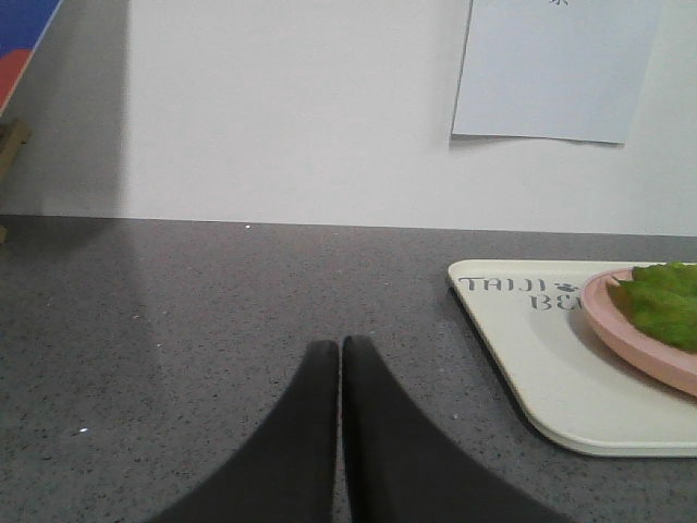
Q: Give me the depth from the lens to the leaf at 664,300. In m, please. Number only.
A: 0.41
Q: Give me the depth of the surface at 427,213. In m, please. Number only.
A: 0.68
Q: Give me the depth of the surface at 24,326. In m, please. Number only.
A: 0.40
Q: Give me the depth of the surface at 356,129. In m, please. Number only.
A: 0.64
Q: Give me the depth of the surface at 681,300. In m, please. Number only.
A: 0.41
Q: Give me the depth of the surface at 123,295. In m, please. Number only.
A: 0.45
